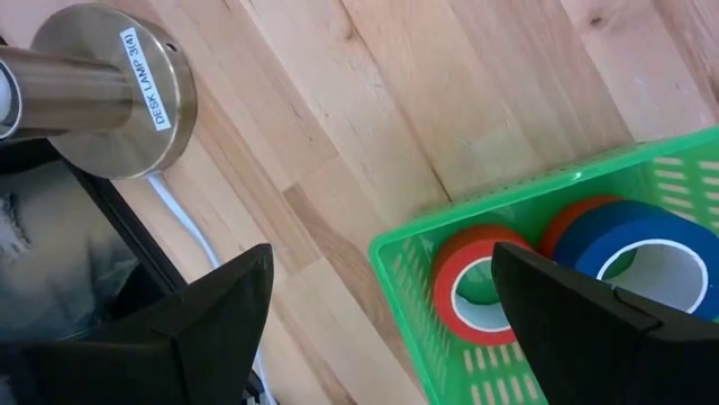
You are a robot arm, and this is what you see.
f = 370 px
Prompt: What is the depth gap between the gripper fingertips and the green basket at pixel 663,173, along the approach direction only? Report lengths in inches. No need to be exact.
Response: 3 inches

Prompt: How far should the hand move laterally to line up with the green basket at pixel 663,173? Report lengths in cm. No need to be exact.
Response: right 14 centimetres

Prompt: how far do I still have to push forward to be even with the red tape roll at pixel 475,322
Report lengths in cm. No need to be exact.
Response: 6 centimetres

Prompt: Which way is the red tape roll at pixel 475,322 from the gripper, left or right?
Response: right

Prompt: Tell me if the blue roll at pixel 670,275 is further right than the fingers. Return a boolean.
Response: true

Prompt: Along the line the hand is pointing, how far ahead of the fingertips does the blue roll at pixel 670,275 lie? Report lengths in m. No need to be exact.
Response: 0.04 metres

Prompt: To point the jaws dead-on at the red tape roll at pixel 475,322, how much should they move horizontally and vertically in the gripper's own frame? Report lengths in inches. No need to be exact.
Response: right 2 inches, then down 3 inches

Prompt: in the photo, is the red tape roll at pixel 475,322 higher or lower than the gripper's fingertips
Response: lower

